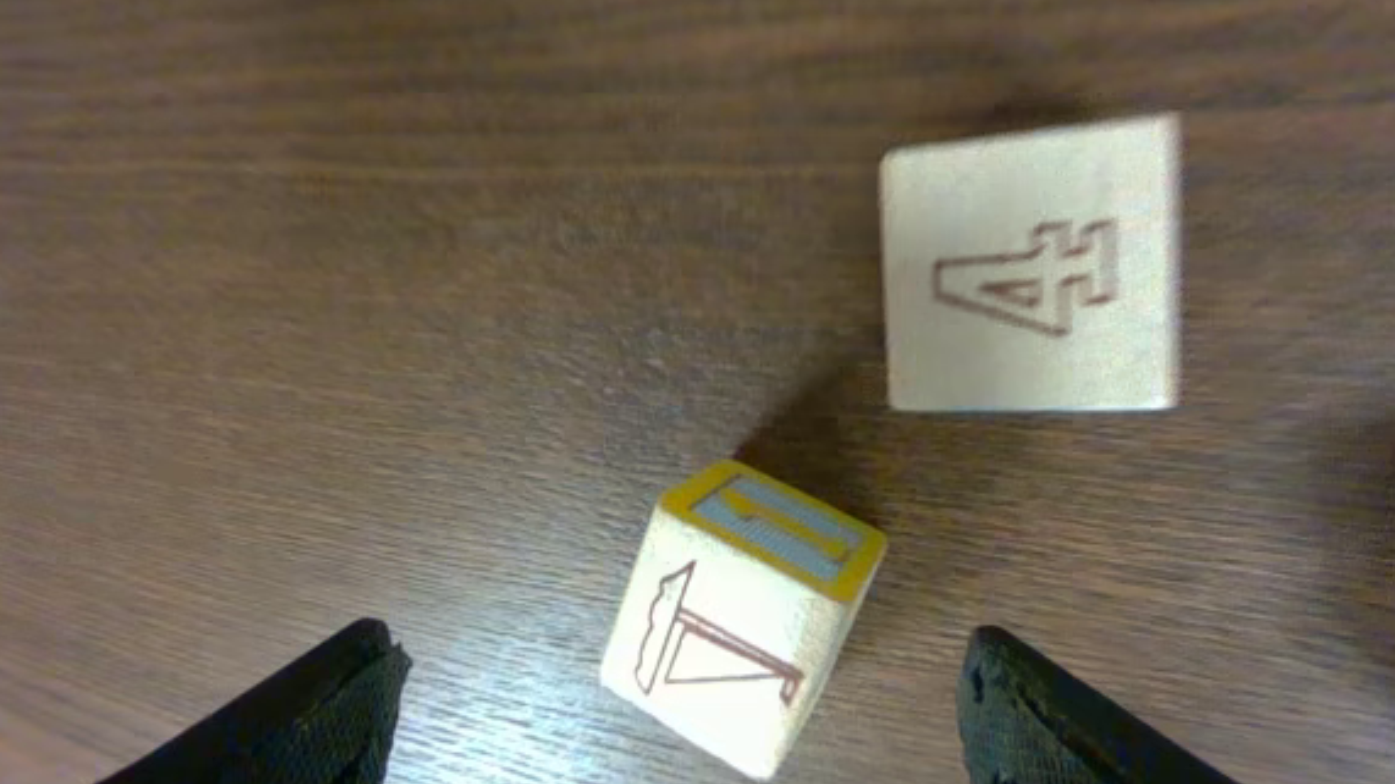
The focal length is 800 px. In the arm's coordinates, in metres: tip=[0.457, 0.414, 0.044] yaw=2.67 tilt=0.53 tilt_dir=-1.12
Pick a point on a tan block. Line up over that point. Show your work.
Tan block: at (756, 567)
Where the gripper would land: (720, 617)
Offset right in the picture ≈ 0.005 m
Offset up in the picture ≈ 0.007 m
Picture right, in the arm's axes = (cos(yaw), sin(yaw)) = (cos(2.67), sin(2.67)) = (-0.891, 0.454)
Picture up, in the arm's axes = (-sin(yaw), cos(yaw)) = (-0.454, -0.891)
Move = offset right · picture right + offset up · picture up = 0.005 · (-0.891, 0.454) + 0.007 · (-0.454, -0.891) = (-0.008, -0.004) m
Goal = tip + move = (0.457, 0.414) + (-0.008, -0.004) = (0.449, 0.410) m
Distance to move = √((-0.008)² + (-0.004)²) = 0.009 m
Lined up already (within 0.02 m)? 0.009 < 0.02, so yes
